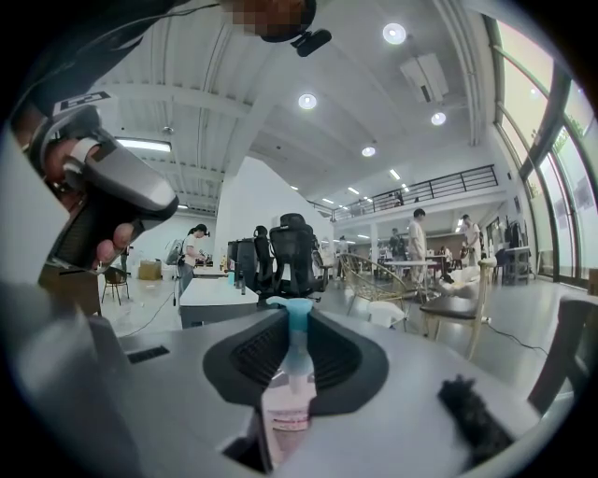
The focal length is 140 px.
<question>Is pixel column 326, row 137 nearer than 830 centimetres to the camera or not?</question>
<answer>Yes.</answer>
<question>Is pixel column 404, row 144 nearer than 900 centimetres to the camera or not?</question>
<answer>Yes.</answer>
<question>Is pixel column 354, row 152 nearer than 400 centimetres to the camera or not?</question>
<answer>No.</answer>
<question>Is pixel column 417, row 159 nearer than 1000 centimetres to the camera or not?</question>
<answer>Yes.</answer>
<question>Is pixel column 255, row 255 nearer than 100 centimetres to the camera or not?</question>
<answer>No.</answer>
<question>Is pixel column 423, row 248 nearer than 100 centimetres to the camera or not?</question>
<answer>No.</answer>
